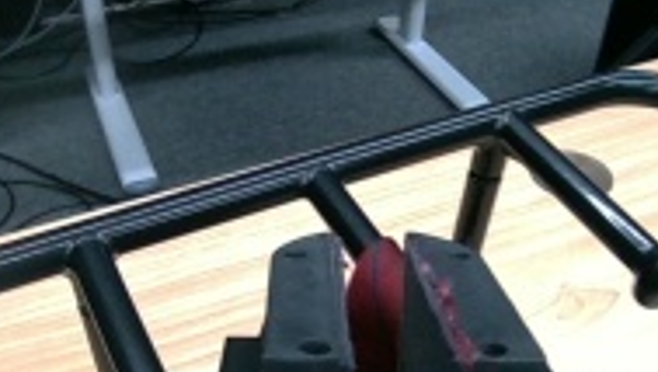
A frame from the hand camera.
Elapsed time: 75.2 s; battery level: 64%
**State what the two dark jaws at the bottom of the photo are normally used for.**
They are used to grip and hold objects.

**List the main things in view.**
Gripper jaws, red object, black tubular frame, wood-grain surface, grey legs, dark floor, cables

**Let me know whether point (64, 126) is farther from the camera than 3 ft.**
yes

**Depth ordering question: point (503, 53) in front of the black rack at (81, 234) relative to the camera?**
no

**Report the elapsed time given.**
75.2 s

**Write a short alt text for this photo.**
A gripper holds something red beside a black tubular frame on a light wood-grain surface.

